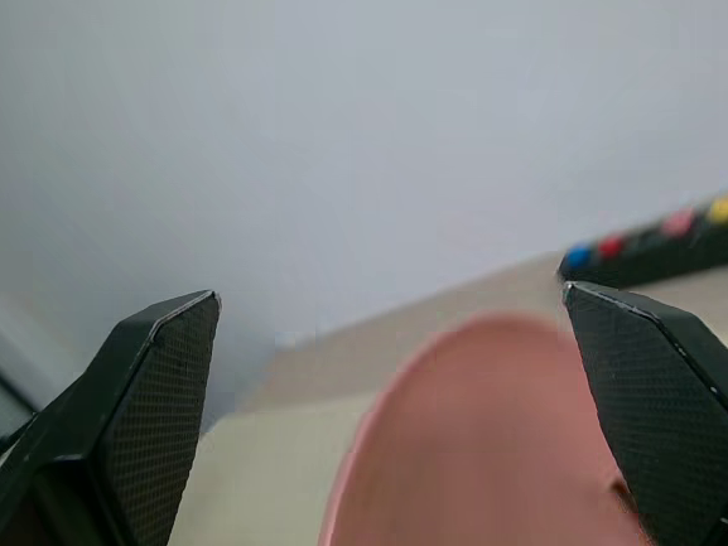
1. Pixel column 163, row 489 or pixel column 169, row 214: which one is nearer the camera? Reply in plain English.
Pixel column 163, row 489 is in front.
2. Pixel column 105, row 102 or pixel column 704, row 351: which one is nearer the camera? Reply in plain English.
Pixel column 704, row 351 is in front.
3. Pixel column 162, row 460 or pixel column 77, row 172: which one is nearer the camera? Reply in plain English.
Pixel column 162, row 460 is in front.
